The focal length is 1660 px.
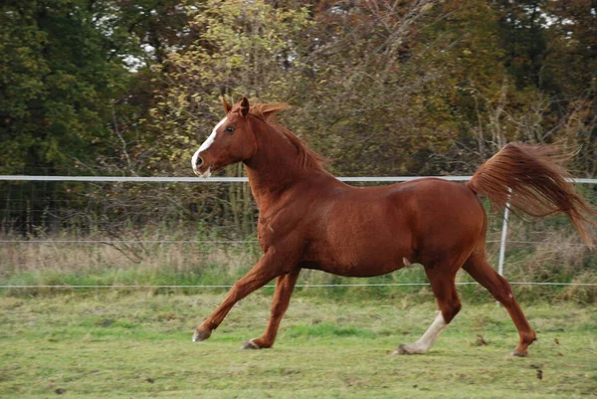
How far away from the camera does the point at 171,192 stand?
20891 millimetres

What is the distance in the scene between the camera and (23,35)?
132 ft

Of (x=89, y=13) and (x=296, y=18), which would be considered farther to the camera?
(x=89, y=13)

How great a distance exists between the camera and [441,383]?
36.2ft

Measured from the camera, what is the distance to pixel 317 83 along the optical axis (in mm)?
25422

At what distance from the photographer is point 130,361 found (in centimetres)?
1227

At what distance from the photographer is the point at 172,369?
11.7 meters

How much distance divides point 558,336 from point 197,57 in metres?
11.7

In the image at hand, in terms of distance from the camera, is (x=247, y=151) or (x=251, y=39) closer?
(x=247, y=151)

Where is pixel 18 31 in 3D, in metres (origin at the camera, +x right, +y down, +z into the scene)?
(-6.78, -4.07, 40.31)

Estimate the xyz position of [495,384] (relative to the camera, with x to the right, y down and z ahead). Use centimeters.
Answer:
(130, 123, 1105)

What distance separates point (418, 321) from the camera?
53.2ft

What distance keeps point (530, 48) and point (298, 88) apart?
67.9 ft

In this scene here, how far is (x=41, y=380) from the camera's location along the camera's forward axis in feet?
36.7

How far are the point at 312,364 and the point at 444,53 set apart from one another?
70.9 feet

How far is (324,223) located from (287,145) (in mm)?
1000

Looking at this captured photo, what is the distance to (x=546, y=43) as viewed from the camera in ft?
144

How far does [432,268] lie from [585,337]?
2.90m

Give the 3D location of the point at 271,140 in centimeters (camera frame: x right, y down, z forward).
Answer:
(-22, -47, 1343)

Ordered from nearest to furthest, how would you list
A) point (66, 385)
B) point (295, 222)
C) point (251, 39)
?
point (66, 385), point (295, 222), point (251, 39)

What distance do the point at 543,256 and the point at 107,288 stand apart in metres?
4.89

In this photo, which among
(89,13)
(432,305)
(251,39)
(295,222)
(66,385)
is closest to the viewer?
(66,385)

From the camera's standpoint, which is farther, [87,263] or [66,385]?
[87,263]
